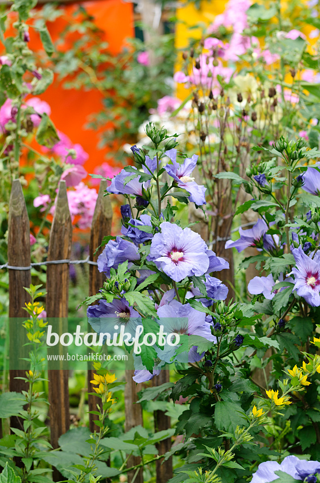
Roughly how much farther back than the pointed fence post top at (x=61, y=204) is the pink flower cluster at (x=76, y=204)?
Answer:
It's 0.26 metres deeper.
camera to the weathered wooden stake at (x=60, y=309) distance pls
Answer:
About 1.59 metres from the camera.
How far off is the pointed fence post top at (x=61, y=204) from the pink flower at (x=65, y=148)?
Answer:
I get 0.32 metres.
